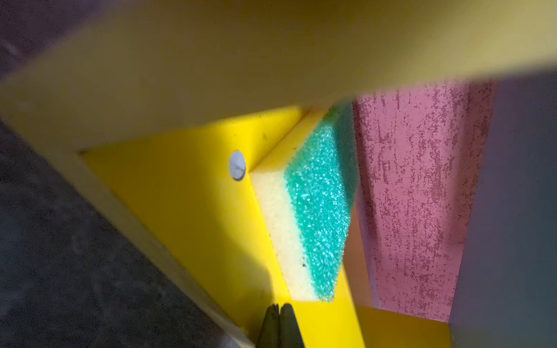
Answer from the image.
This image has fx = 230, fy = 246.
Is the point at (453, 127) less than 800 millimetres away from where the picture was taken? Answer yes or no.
Yes
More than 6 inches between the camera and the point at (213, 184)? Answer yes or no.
No
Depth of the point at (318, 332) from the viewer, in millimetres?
157 millimetres
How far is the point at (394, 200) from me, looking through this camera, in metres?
0.456 metres
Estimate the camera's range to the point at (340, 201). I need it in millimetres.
132 millimetres
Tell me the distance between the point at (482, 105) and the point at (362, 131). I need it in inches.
6.2 inches
